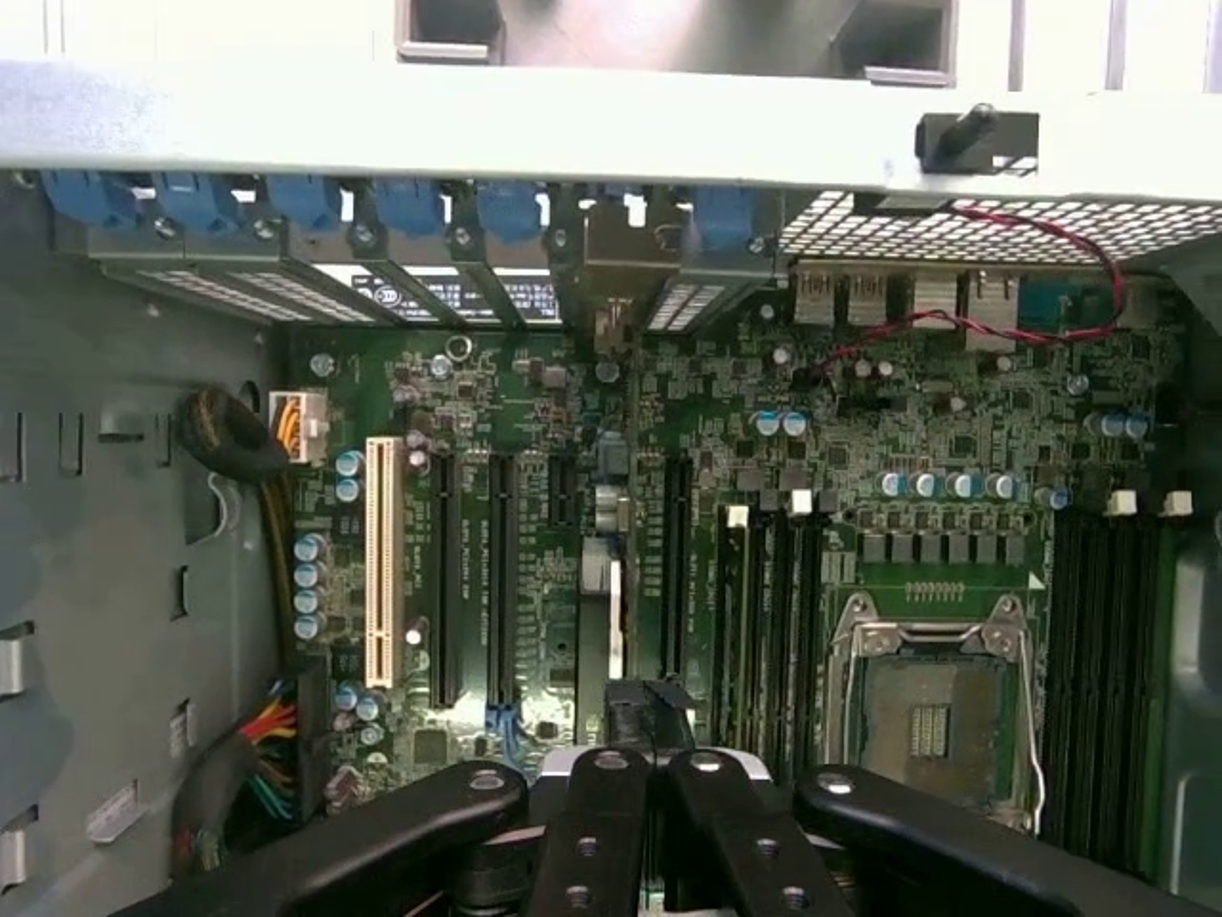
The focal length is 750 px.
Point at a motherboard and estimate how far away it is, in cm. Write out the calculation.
Pixel: (783, 530)
Edge pixels: (295, 550), (1053, 561)
Size in the image = √((1053 - 295)² + (561 - 550)²) = 758 px
Physical size ≈ 27.2 cm
Distance = focal length · physical size / size in the image = 750 · 27.2 / 758 = 26.9 cm
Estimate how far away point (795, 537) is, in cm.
26.9
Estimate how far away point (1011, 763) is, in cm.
27.5
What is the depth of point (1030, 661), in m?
0.27
